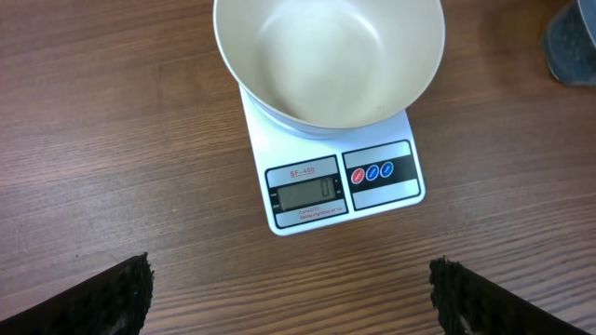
What depth does the camera see point 75,194 at?
(a) 0.08 m
(b) 0.52 m
(c) 0.28 m
(d) 0.15 m
Answer: (c)
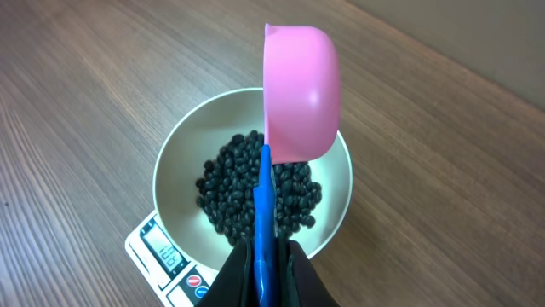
What depth does the camera see point 439,115 at?
(a) 0.70 m
(b) 2.73 m
(c) 1.38 m
(d) 0.35 m
Answer: (d)
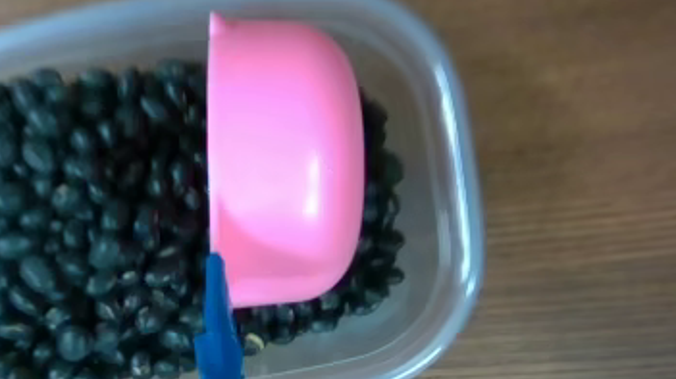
What depth does the camera see point 634,183 at?
(a) 0.46 m
(b) 0.80 m
(c) 0.26 m
Answer: (c)
